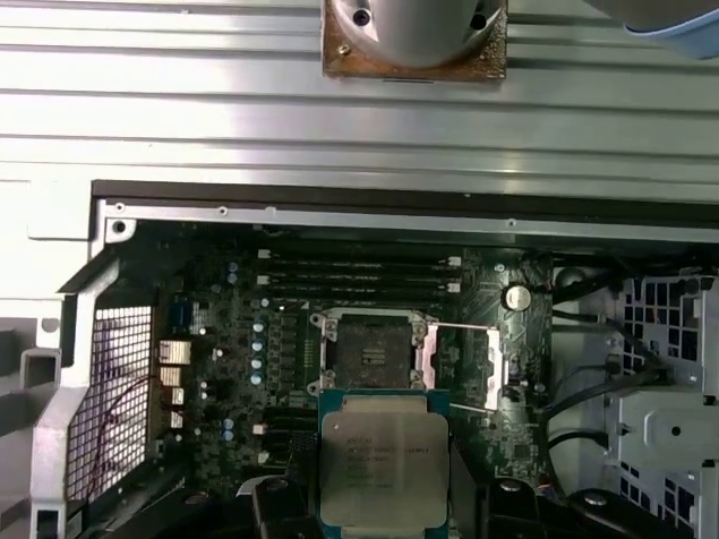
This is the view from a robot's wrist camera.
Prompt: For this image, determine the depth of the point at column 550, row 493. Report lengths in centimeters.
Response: Roughly 34.9 cm.

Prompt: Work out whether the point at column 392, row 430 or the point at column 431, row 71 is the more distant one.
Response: The point at column 431, row 71 is the farther one.

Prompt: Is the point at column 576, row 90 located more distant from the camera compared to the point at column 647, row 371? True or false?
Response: true

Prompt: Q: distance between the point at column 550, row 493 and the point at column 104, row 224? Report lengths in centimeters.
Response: Around 36.3 cm.

